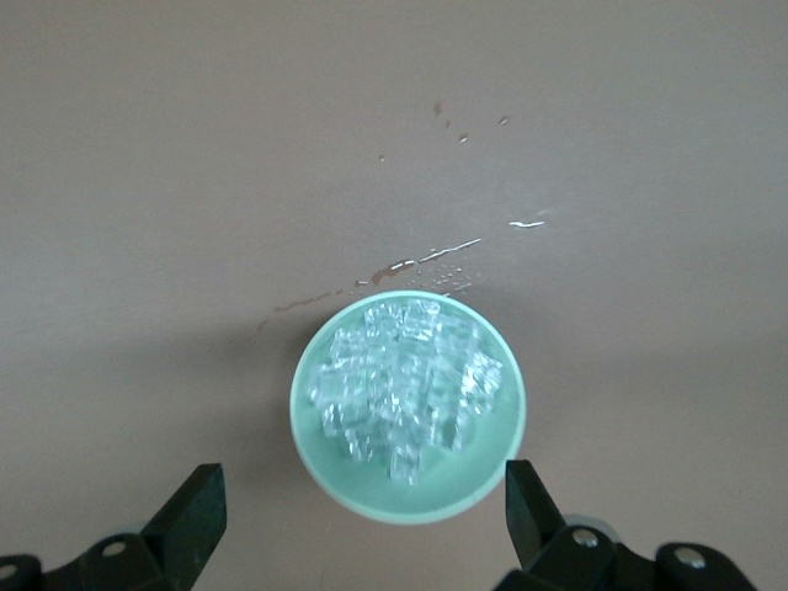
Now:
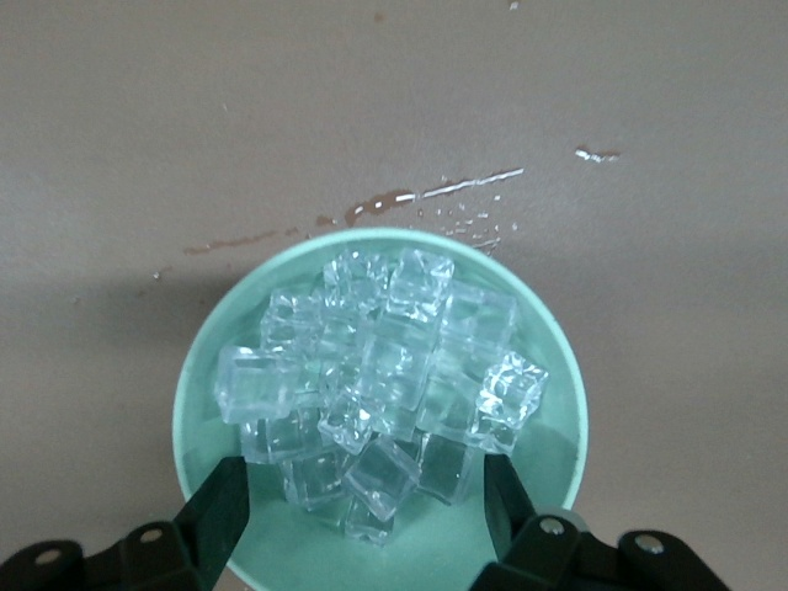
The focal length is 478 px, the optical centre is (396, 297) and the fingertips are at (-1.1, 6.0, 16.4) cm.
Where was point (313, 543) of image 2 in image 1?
[373, 481]
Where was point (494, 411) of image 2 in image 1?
[473, 390]
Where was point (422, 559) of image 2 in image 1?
[440, 486]
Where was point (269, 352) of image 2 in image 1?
[337, 366]
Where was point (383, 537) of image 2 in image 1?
[414, 473]
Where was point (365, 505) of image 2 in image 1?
[401, 455]
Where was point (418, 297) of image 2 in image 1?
[420, 326]
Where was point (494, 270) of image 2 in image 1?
[463, 309]
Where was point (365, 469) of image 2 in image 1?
[400, 432]
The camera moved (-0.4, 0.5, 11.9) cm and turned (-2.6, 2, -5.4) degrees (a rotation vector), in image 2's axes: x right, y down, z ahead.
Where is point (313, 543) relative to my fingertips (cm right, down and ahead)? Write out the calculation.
In image 1: (373, 481)
Lens distortion: small
Without the rotation = (373, 481) rotated by (2.6, -2, 5.4) degrees = (341, 453)
Parallax in y = 453 - 543 = -90 px
Pixels from centre = 453 - 297 = 156 px
Depth = (focal length * move down - pixels from centre * move ahead) / parallax = (478 * 0.5 - 156 * 11.9) / (-90) = (239 - 1856.4) / (-90) = -1617.4 / (-90) = 18.0 cm
Right of the camera ≈ -3.2 cm
Down from the camera ≈ 9.4 cm
From the fingertips = (right, down, depth) - fingertips = (-3.2, 9.4, 18.0) - (-1.1, 6.0, 16.4) = (-2.1, 3.4, 1.6) cm
Between the fingers? no
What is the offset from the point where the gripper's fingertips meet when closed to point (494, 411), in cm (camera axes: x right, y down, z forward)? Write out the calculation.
In image 1: (473, 390)
Lens distortion: small
Without the rotation = (473, 390) rotated by (2.6, -2, 5.4) degrees = (448, 373)
Parallax in x = 448 - 494 = -46 px
Pixels from centre = 448 - 396 = 52 px
Depth = (focal length * move right - pixels from centre * move ahead) / parallax = (478 * (-0.4) - 52 * 11.9) / (-46) = (-191.2 - 618.8) / (-46) = -810 / (-46) = 17.6 cm
Right of the camera = (x - centre x) * depth / focal length = (494 - 396) * 17.6 / 478 = 3.6 cm
Down from the camera = (y - centre y) * depth / focal length = (411 - 297) * 17.6 / 478 = 4.2 cm
From the fingertips = (right, down, depth) - fingertips = (3.6, 4.2, 17.6) - (-1.1, 6.0, 16.4) = (4.7, -1.8, 1.2) cm
Between the fingers? maybe
